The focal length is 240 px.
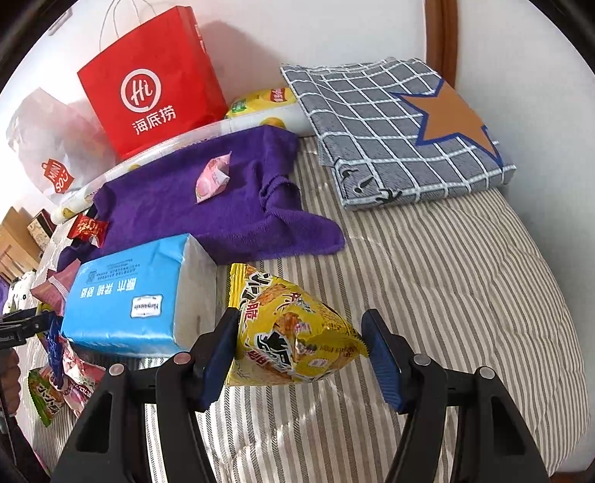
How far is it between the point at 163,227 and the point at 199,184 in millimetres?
69

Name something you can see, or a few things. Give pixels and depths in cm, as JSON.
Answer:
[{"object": "yellow snack bag", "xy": [292, 336], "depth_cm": 8.6}]

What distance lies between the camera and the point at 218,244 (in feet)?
0.615

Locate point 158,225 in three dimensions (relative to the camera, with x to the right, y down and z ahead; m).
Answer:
(-0.175, -0.022, 0.261)

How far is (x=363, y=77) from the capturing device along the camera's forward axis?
1.070 feet

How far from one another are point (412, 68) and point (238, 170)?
346 millimetres

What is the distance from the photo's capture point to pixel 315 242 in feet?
0.656

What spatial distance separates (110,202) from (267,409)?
16.02 inches

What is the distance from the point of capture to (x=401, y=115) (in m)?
0.273

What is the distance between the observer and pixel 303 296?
4.06 inches

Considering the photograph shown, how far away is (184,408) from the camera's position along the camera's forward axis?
0.160 ft

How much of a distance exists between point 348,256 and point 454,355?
121 mm

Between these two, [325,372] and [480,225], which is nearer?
[325,372]

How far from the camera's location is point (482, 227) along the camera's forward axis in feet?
0.639

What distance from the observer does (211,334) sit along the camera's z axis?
3.45 inches

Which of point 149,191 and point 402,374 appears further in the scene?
point 149,191

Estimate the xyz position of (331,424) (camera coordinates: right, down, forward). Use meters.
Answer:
(0.022, 0.118, 0.117)

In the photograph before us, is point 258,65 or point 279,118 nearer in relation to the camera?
point 279,118
